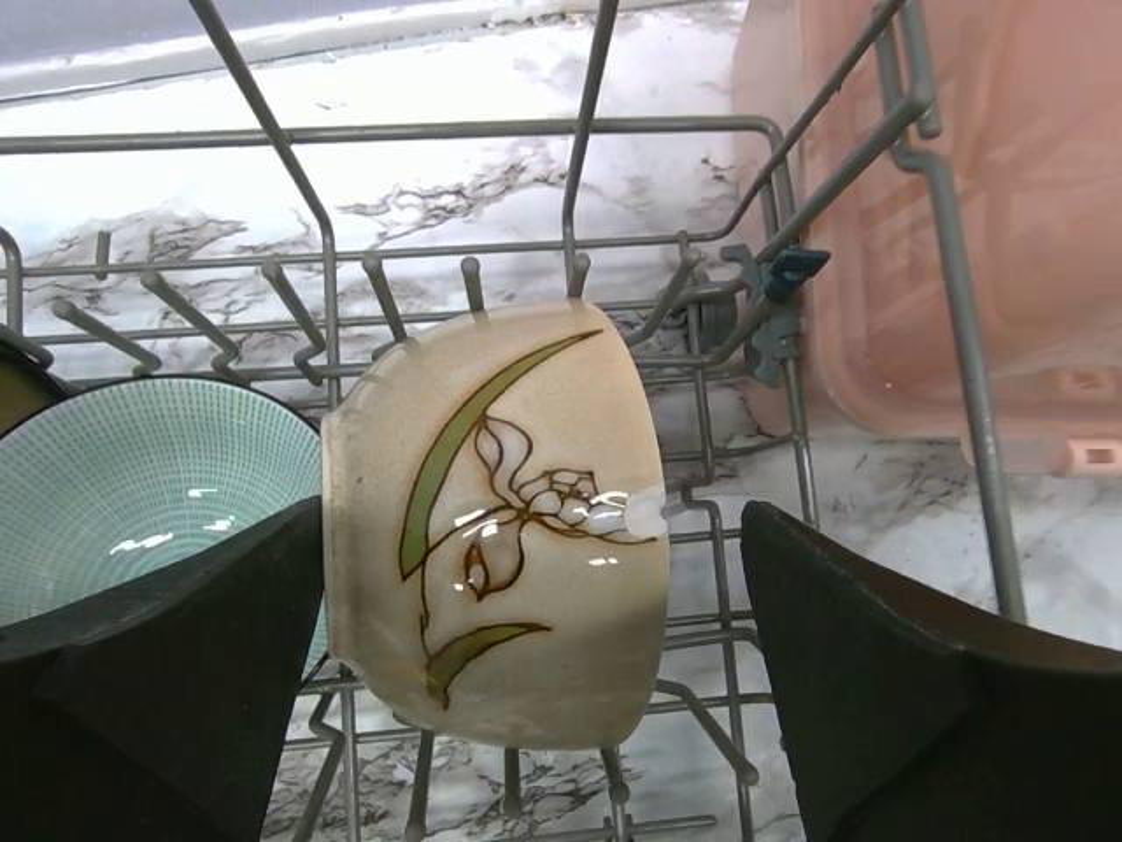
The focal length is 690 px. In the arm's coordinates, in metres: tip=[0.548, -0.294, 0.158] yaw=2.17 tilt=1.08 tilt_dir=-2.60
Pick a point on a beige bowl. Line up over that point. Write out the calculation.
Beige bowl: pixel (497, 530)
Spot straight below the gripper: (535, 516)
Gap right in the image ≈ -0.009 m
Gap up in the image ≈ -0.004 m
Image right, in the arm's axes = (cos(yaw), sin(yaw)) = (cos(2.17), sin(2.17)) = (-0.564, 0.826)
Image up, in the arm's axes = (-sin(yaw), cos(yaw)) = (-0.826, -0.564)
Move = gap right × image right + gap up × image up = -0.009 × (-0.564, 0.826) + (-0.004) × (-0.826, -0.564) = (0.008, -0.005) m
New position = tip + move = (0.548, -0.294) + (0.008, -0.005) = (0.556, -0.299) m
Length of the move = √(0.008² + (-0.005)²) = 0.009 m
Lined up before the move (within 0.02 m)? 0.009 < 0.02, so yes
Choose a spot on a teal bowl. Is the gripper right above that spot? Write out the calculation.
Teal bowl: pixel (130, 474)
Spot straight below the gripper: (535, 516)
Gap right in the image ≈ -0.124 m
Gap up in the image ≈ 0.018 m
Image right, in the arm's axes = (cos(yaw), sin(yaw)) = (cos(2.17), sin(2.17)) = (-0.564, 0.826)
Image up, in the arm's axes = (-sin(yaw), cos(yaw)) = (-0.826, -0.564)
Move = gap right × image right + gap up × image up = -0.124 × (-0.564, 0.826) + 0.018 × (-0.826, -0.564) = (0.055, -0.113) m
New position = tip + move = (0.548, -0.294) + (0.055, -0.113) = (0.603, -0.407) m
Length of the move = √(0.055² + (-0.113)²) = 0.126 m
Lined up (within 0.02 m)? 0.126 ≥ 0.02, so no
